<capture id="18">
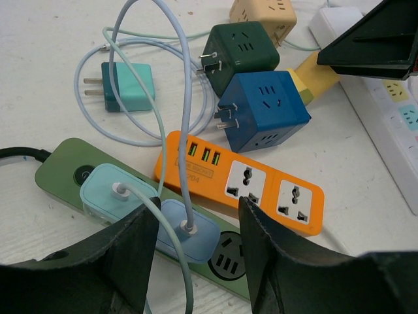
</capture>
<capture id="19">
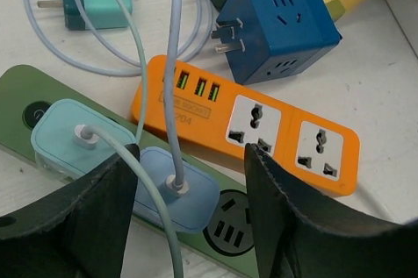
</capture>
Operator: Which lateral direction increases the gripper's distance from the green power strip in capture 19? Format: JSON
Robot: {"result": "right"}
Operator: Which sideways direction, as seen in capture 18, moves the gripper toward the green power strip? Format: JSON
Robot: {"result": "left"}
